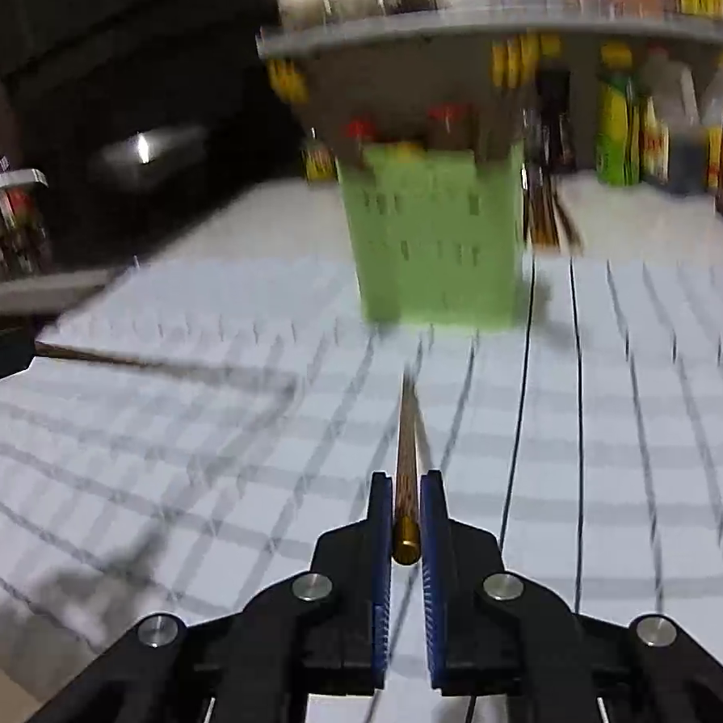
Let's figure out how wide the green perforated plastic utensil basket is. 13.9 cm
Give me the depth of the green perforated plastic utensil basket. 37.5 cm
